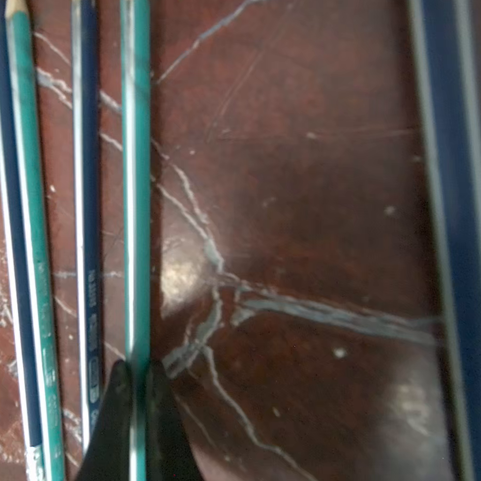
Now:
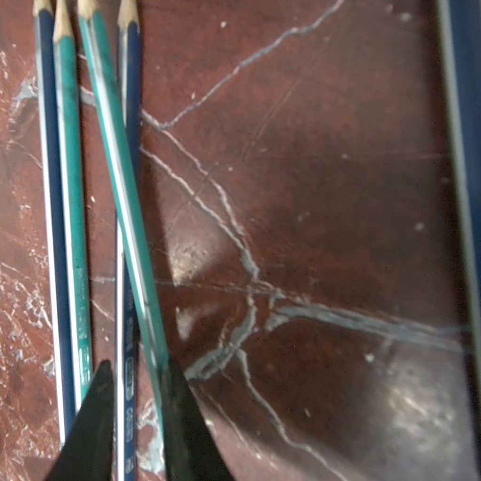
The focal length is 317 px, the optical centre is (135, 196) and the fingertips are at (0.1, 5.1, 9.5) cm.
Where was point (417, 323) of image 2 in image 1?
[388, 315]
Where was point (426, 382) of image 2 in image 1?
[398, 378]
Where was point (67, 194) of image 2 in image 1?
[25, 183]
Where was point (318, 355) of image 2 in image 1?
[286, 351]
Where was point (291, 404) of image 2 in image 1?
[260, 404]
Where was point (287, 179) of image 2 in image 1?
[251, 162]
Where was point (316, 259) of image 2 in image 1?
[282, 248]
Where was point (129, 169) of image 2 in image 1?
[88, 155]
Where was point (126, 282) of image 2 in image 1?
[87, 277]
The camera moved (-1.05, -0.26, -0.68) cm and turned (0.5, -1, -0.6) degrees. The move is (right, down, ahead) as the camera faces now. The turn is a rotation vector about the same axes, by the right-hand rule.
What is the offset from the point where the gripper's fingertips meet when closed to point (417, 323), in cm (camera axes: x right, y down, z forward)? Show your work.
Match in image 1: (388, 315)
Lens distortion: small
With the camera's turn undone = (388, 315) rotated by (-0.5, 1, 0.6) degrees = (397, 323)
Parallax in x = 397 - 417 = -20 px
Pixels from centre = 397 - 135 = 262 px
Depth = (focal length * move right - pixels from centre * move ahead) / parallax = (317 * (-1.05) - 262 * (-0.68)) / (-20) = (-332.85 - (-178.16)) / (-20) = -154.69 / (-20) = 7.7 cm
Right of the camera ~ 6.9 cm
Down from the camera ~ 2.9 cm
From the fingertips = (right, down, depth) - fingertips = (6.9, 2.9, 7.7) - (0.1, 5.1, 9.5) = (6.8, -2.2, -1.8) cm
Between the fingers? no
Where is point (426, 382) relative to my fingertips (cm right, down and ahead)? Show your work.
Match in image 1: (398, 378)
Lens distortion: small
With the camera's turn undone = (398, 378) rotated by (-0.5, 1, 0.6) degrees = (407, 387)
Parallax in x = 407 - 426 = -19 px
Pixels from centre = 407 - 135 = 272 px
Depth = (focal length * move right - pixels from centre * move ahead) / parallax = (317 * (-1.05) - 272 * (-0.68)) / (-19) = (-332.85 - (-184.96)) / (-19) = -147.89 / (-19) = 7.8 cm
Right of the camera ~ 7.2 cm
Down from the camera ~ 4.3 cm
From the fingertips = (right, down, depth) - fingertips = (7.2, 4.3, 7.8) - (0.1, 5.1, 9.5) = (7.1, -0.8, -1.7) cm
Between the fingers? no
